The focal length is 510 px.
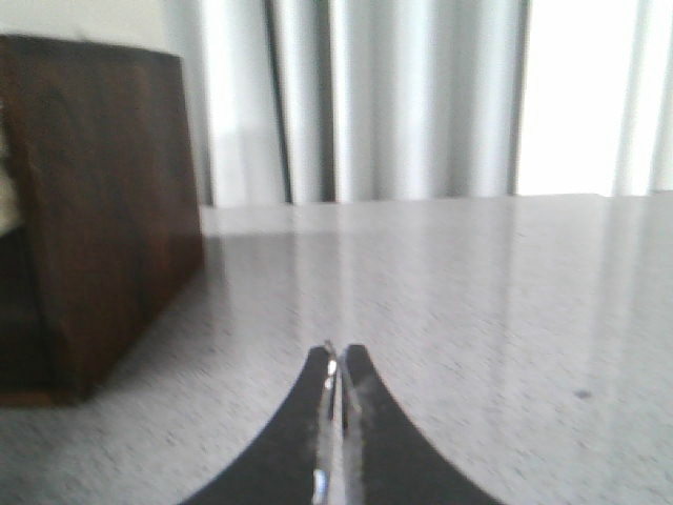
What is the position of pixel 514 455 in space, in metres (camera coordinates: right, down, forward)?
(0.084, 0.103, 0.251)

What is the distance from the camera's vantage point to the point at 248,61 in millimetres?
722

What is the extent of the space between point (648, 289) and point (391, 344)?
23.2cm

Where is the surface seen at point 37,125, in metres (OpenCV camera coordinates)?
(-0.154, -0.059, 0.264)

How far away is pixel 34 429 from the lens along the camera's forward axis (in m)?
0.28

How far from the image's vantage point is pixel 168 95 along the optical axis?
1.452 ft

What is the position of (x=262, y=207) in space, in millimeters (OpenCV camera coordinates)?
(-117, -50, 767)

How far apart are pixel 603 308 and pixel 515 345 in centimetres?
9.7

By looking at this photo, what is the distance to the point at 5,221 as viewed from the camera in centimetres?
25.5

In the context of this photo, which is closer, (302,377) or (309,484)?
(309,484)

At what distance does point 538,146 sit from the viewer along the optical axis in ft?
2.42

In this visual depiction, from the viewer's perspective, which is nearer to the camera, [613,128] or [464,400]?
[464,400]

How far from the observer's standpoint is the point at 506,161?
0.75 metres

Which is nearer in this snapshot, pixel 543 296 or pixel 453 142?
pixel 543 296

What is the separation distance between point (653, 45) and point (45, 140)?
0.71 m

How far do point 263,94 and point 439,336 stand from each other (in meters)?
0.51

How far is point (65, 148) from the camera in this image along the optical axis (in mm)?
287

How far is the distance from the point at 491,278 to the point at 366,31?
416 millimetres

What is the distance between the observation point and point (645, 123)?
27.57 inches

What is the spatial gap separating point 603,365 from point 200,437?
24.4 cm

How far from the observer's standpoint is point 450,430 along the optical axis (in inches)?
10.61

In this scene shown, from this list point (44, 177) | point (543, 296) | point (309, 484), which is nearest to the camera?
point (309, 484)

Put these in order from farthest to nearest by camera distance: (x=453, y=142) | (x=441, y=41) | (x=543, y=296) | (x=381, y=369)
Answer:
(x=453, y=142)
(x=441, y=41)
(x=543, y=296)
(x=381, y=369)
